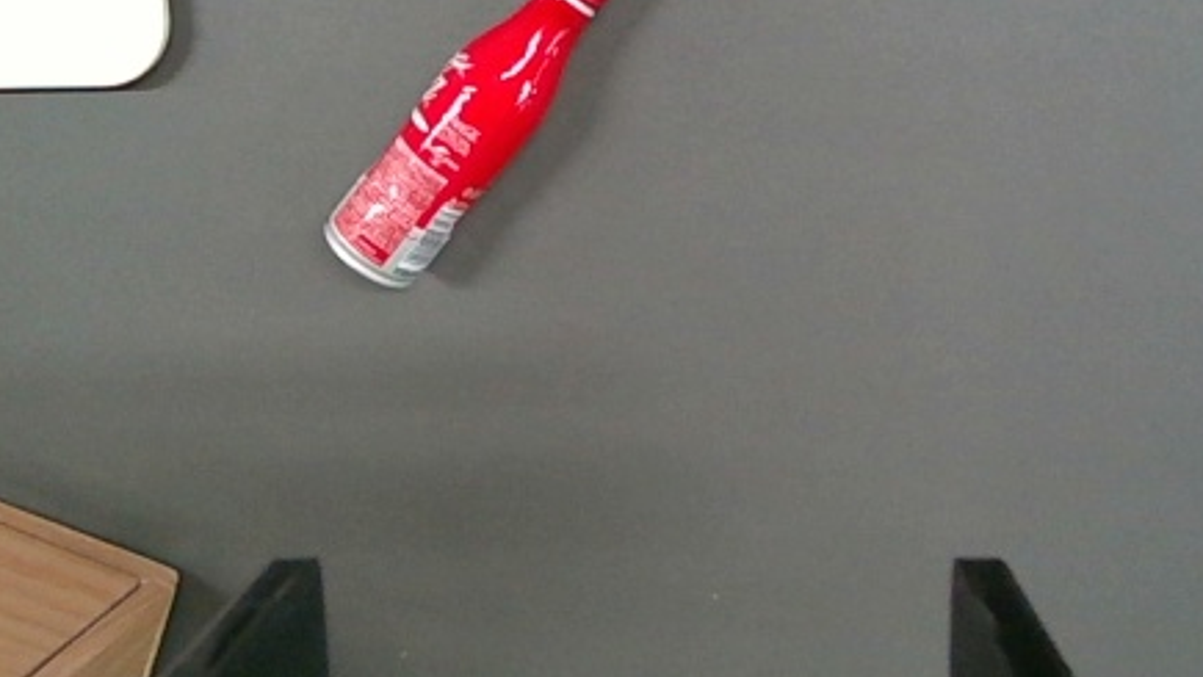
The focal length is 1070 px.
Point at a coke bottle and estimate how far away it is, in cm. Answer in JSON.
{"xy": [468, 122], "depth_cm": 50.1}
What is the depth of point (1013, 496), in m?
0.565
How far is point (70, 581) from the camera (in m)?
0.549
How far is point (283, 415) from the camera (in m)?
0.577
